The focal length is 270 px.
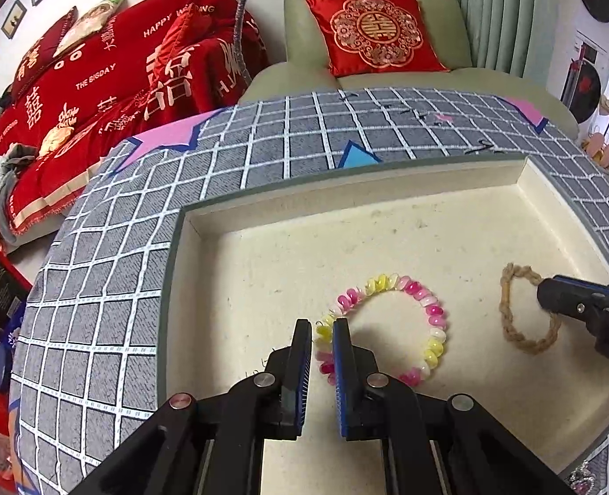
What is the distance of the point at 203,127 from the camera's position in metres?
0.330

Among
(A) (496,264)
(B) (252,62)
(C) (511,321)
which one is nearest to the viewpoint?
(C) (511,321)

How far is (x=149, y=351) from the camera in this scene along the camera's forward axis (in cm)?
14.5

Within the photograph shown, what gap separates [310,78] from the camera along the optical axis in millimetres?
583

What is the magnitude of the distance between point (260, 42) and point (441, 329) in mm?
1418

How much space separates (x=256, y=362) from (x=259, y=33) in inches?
59.49

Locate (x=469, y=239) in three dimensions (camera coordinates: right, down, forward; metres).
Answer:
(0.113, -0.007, 0.163)

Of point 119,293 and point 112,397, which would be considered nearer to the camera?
point 112,397

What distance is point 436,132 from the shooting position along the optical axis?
0.257 meters

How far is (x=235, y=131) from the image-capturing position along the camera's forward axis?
0.299 metres

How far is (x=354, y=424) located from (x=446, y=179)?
0.185 meters

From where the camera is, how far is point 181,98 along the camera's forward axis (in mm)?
634

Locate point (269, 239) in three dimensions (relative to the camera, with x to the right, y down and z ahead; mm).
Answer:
(-24, -5, 183)

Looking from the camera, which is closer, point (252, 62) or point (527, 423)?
point (527, 423)

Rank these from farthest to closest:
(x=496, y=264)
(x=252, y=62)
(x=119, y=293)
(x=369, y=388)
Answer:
(x=252, y=62) → (x=119, y=293) → (x=496, y=264) → (x=369, y=388)

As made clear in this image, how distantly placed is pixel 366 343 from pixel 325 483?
0.075m

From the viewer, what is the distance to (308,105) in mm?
323

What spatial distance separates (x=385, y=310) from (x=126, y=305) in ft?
0.587

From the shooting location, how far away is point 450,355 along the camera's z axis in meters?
0.119

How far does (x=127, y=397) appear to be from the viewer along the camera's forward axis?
0.412 feet

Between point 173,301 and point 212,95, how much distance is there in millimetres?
698

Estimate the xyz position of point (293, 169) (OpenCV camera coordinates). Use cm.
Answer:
(-1.0, -6.9, 23.4)

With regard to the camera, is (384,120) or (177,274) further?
(384,120)
